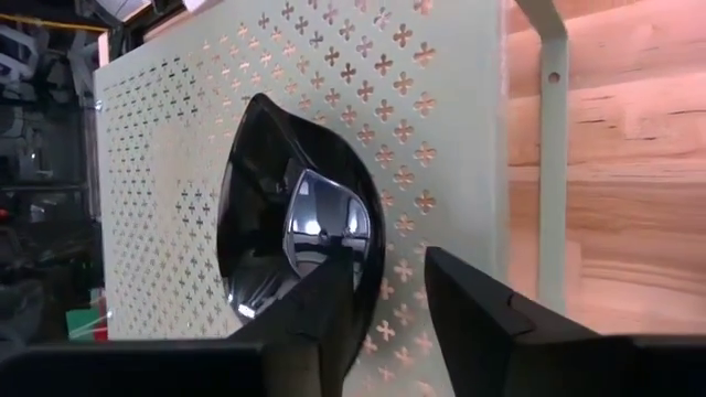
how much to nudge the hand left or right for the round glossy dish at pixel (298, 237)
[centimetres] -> left 3.0 centimetres
